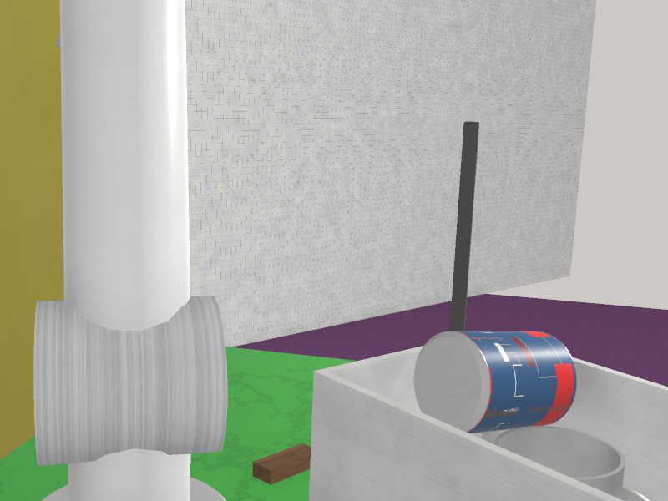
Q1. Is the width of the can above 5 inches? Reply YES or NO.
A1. NO.

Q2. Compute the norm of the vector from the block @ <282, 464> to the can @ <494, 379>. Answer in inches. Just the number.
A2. 8.8

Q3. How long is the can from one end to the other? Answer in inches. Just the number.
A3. 4.9

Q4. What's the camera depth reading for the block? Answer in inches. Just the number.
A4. 28.9

